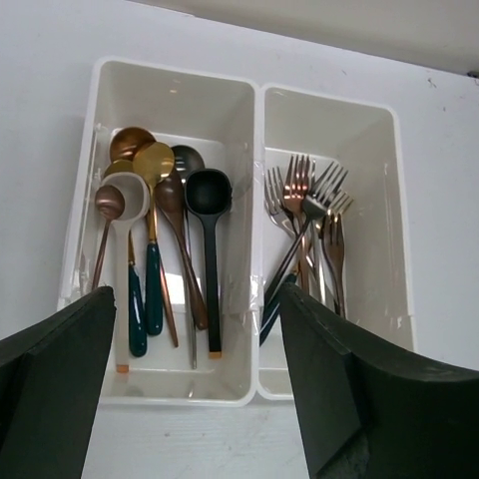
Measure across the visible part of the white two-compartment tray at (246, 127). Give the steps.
Real size ≈ 26.4 cm
Edges: (234, 405), (239, 79)
Apparent size = √((239 − 234)² + (405 − 79)²) = 326 px
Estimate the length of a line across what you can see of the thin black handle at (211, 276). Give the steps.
Real size ≈ 13.0 cm
Edges: (208, 216), (215, 357)
Apparent size = √((215 − 208)² + (357 − 216)²) = 141 px
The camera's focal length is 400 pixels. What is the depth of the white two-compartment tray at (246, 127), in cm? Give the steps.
Distance from the camera = focal length × real size ÷ apparent size = 400 × 26.4 ÷ 326 = 32.4 cm
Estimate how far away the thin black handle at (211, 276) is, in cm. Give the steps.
Distance from the camera = focal length × real size ÷ apparent size = 400 × 13.0 ÷ 141 = 36.9 cm
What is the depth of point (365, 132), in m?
0.402
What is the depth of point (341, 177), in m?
0.414
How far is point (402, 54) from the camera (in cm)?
53.7
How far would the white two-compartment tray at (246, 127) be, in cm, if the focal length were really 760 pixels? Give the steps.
Distance from the camera = focal length × real size ÷ apparent size = 760 × 26.4 ÷ 326 = 61.5 cm
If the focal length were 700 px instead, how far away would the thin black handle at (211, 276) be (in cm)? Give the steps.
Distance from the camera = focal length × real size ÷ apparent size = 700 × 13.0 ÷ 141 = 64.5 cm
